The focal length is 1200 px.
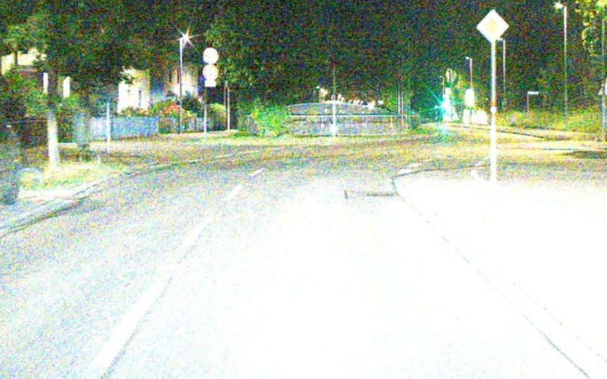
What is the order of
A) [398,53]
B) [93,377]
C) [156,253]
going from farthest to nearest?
[398,53] → [156,253] → [93,377]

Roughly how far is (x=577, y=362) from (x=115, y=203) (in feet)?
41.4

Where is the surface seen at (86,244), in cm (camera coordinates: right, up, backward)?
(-232, -56, -1300)

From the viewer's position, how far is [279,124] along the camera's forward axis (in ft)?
172

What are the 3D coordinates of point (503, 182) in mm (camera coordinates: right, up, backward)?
(3396, 108, -20362)

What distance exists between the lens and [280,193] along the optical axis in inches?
759

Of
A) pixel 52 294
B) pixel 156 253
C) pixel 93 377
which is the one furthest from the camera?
pixel 156 253

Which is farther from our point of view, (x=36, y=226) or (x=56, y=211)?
(x=56, y=211)

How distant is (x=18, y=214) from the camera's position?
17.2m

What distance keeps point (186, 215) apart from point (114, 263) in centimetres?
476

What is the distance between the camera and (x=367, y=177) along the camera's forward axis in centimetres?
2339

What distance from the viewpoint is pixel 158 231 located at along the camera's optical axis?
14.0 metres

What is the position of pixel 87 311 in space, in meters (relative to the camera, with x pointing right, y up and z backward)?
(-1.55, -0.83, -8.70)

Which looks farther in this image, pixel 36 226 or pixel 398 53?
pixel 398 53

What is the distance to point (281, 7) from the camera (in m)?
50.9

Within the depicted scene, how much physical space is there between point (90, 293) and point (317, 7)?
42.8 m

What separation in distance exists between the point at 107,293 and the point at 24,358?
8.18 ft

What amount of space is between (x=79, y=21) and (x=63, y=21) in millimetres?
337

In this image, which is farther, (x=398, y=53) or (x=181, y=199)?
(x=398, y=53)

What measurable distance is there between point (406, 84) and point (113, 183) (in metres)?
49.2

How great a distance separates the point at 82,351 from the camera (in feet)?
24.2

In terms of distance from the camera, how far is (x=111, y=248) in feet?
40.8

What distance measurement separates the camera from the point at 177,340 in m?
7.64
